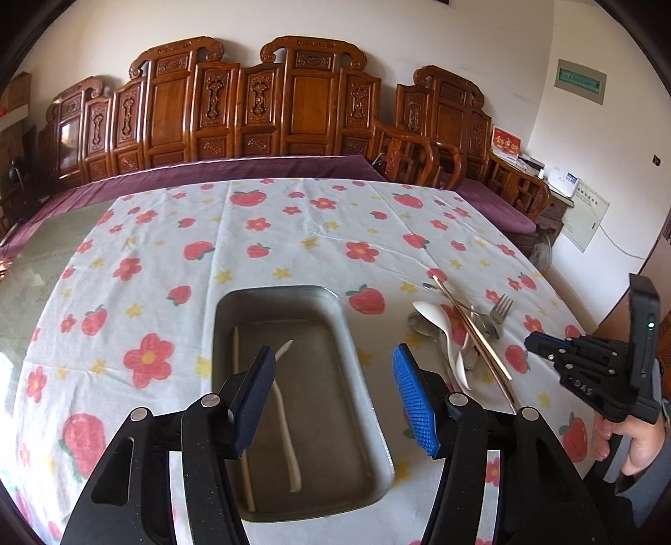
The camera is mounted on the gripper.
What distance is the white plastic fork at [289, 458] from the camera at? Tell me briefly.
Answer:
Approximately 18.5 cm.
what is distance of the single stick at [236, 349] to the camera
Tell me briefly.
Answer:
About 25.4 cm from the camera.
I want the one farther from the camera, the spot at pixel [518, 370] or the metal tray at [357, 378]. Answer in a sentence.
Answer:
The farther one is the spot at pixel [518, 370].
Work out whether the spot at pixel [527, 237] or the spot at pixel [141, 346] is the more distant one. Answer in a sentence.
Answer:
The spot at pixel [527, 237] is the more distant one.
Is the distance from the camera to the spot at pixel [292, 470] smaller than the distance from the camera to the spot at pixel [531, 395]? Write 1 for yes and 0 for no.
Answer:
1
